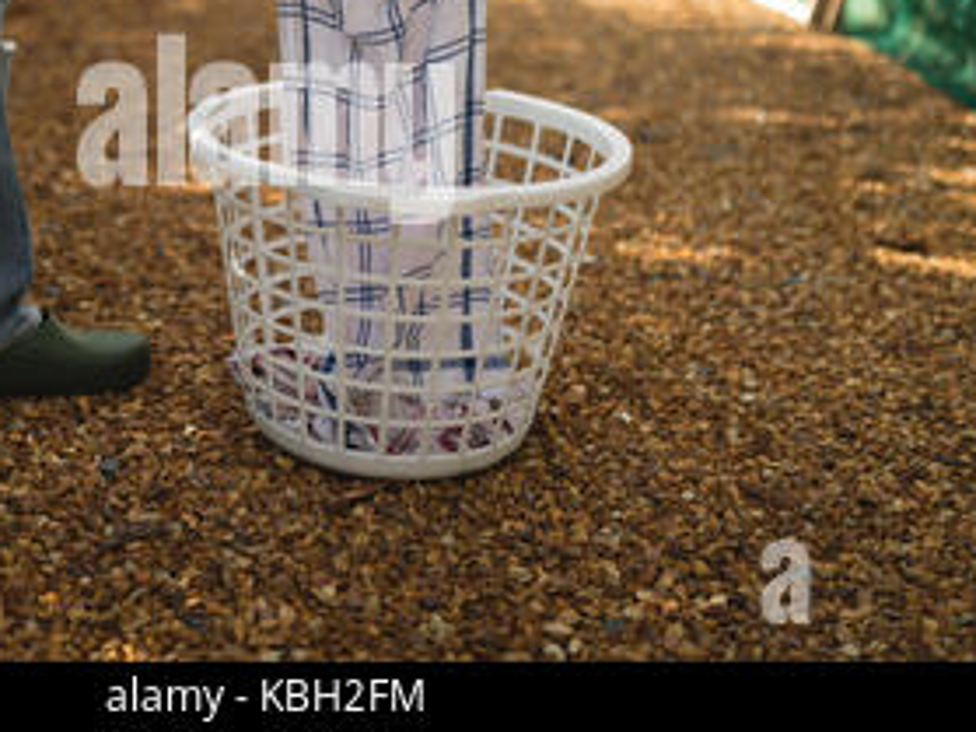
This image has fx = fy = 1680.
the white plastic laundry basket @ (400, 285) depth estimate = 1.61 m
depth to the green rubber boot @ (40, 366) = 1.86 m
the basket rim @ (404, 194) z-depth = 1.50 m
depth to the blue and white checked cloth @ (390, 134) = 1.72 m
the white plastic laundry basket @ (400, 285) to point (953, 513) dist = 0.61 m
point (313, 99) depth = 1.73 m
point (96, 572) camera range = 1.59 m
